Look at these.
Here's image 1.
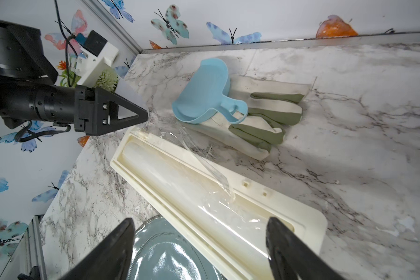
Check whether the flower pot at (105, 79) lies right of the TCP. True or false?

False.

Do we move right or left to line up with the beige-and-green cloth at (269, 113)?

The lateral correction needed for the beige-and-green cloth at (269, 113) is to the right.

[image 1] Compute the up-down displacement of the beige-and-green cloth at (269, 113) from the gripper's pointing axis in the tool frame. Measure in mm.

The TCP, moving up or down in the tool frame to center on the beige-and-green cloth at (269, 113), needs to go 7 millimeters up.

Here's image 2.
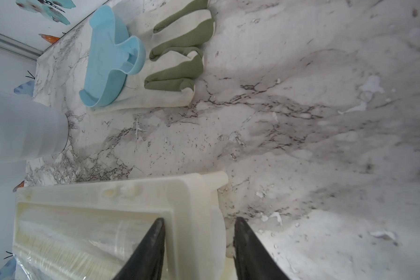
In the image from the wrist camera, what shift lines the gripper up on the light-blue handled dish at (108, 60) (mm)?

In the plane normal to the approach direction, the tool must move to align with the light-blue handled dish at (108, 60) by 148 millimeters left and 80 millimeters up.

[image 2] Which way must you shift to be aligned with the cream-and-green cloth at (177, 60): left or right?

To grasp the cream-and-green cloth at (177, 60), the jaws have to slide left.

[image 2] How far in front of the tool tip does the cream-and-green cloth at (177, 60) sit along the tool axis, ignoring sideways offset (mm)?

In the gripper's forward direction, the gap from the tips to the cream-and-green cloth at (177, 60) measures 136 millimeters.

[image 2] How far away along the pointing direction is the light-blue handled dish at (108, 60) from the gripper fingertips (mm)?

Along where the gripper points, the separation between its tips and the light-blue handled dish at (108, 60) is 224 millimeters.

